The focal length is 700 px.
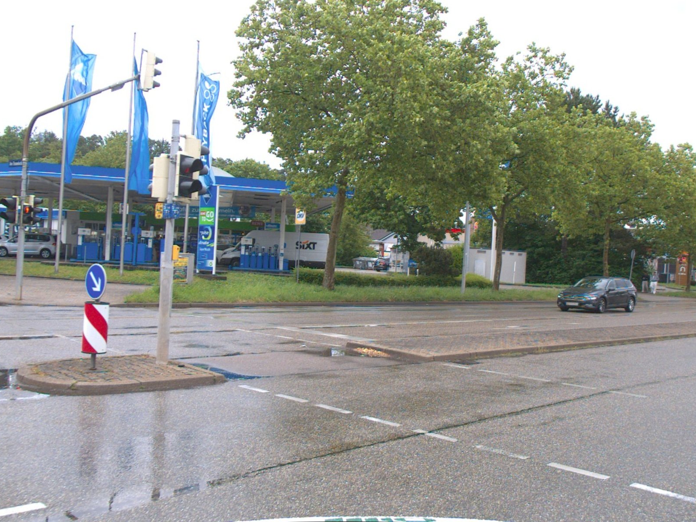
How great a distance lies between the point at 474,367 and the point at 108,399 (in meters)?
5.38

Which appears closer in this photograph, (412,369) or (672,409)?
(672,409)

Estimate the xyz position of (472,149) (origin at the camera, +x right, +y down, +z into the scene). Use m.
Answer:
(4.16, -3.56, 23.58)

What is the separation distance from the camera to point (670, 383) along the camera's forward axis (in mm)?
10100

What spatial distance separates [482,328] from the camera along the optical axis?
18.0 m

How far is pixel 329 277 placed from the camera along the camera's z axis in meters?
28.6

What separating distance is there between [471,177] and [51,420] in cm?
2224

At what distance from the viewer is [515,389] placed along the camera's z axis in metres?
9.09

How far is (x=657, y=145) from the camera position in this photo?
4566 centimetres

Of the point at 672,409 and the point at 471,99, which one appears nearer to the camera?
the point at 672,409

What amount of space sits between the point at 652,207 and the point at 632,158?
3.91 meters

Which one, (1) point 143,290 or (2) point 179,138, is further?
(1) point 143,290

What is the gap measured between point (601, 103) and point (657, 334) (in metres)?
48.4

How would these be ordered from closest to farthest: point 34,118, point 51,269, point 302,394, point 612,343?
point 302,394, point 612,343, point 34,118, point 51,269

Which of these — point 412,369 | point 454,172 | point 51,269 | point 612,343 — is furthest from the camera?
point 51,269

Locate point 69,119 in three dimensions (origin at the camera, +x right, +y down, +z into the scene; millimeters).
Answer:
(-11899, -5753, 29923)

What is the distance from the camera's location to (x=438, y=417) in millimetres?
7353

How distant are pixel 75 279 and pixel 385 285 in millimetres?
13711

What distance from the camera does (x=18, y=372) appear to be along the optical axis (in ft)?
28.0

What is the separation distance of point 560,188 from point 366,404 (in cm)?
3061

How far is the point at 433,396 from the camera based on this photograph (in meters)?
8.43

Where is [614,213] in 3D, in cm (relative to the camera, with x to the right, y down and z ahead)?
(1847, -314, 4867)

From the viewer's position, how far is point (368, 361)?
11208mm
